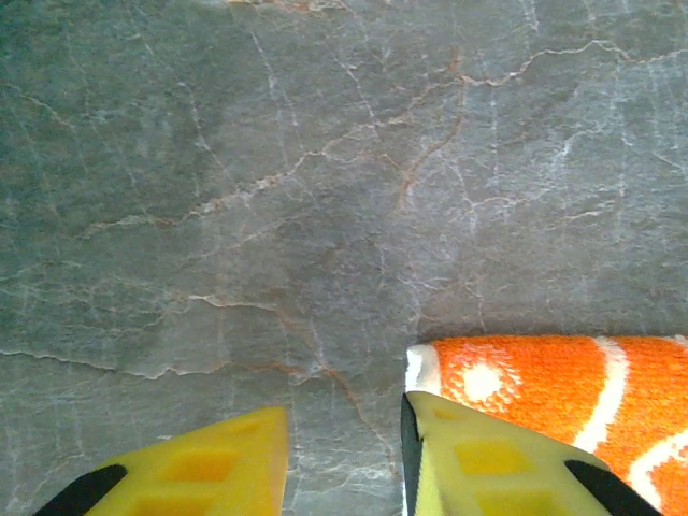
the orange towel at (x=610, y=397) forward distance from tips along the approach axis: 1.5 cm
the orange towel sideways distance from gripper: 7.0 cm right
